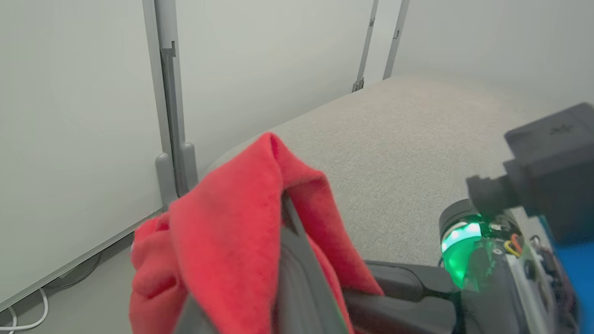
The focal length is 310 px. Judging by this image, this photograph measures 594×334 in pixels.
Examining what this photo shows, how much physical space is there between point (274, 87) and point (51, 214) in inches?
27.63

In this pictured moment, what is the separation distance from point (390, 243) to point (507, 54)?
1052 mm

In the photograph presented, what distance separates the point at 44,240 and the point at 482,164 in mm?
834

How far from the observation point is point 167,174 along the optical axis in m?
0.772

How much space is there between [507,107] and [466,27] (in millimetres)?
457

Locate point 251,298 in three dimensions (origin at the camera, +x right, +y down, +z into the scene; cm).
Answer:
(-0.9, 2.7, 6.3)

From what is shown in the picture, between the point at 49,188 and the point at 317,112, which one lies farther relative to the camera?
the point at 317,112

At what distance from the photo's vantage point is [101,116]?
0.575 m

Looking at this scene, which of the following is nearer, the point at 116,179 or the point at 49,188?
the point at 49,188

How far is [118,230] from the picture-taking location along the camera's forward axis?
709mm

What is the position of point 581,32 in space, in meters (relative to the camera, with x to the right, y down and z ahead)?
(0.869, -0.413, 0.981)

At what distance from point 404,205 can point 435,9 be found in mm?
1044

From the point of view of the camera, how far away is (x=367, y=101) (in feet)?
2.675

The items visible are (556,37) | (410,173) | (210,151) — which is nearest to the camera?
(410,173)

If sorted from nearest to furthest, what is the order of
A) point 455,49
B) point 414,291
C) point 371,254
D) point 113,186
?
point 414,291
point 371,254
point 113,186
point 455,49

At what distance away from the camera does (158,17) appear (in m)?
0.608

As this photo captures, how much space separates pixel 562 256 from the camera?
9.3 centimetres

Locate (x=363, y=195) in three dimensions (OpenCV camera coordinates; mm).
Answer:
(98, 42, 466)

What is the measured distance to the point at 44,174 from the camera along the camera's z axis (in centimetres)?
52.2

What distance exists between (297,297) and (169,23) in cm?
70.3

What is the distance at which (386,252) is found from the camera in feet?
1.294

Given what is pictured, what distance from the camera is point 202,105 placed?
31.15 inches

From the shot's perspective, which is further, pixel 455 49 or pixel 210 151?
pixel 455 49
